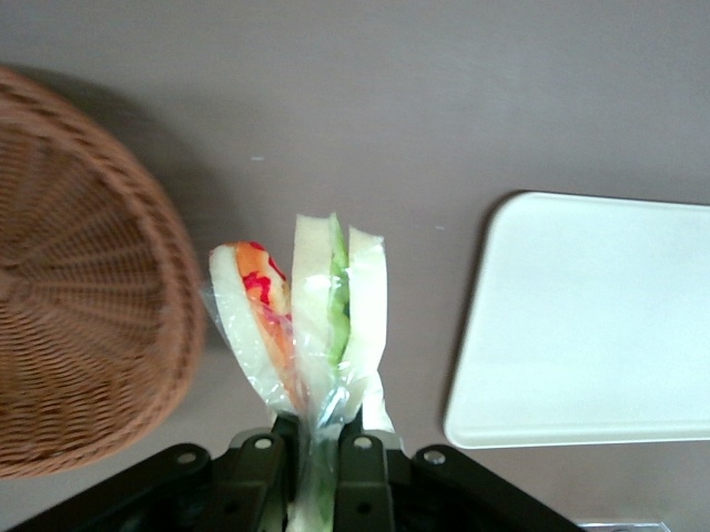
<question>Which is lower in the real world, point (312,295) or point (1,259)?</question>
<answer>Point (1,259).</answer>
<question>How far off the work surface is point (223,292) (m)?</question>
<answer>~0.193 metres.</answer>
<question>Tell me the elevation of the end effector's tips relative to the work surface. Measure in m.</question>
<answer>~0.192 metres.</answer>
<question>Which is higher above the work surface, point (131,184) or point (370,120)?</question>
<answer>Point (131,184).</answer>
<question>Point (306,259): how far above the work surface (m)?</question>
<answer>~0.183 metres.</answer>
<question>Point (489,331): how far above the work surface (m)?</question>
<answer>~0.000 metres.</answer>
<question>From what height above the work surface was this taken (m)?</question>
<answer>~0.322 metres.</answer>
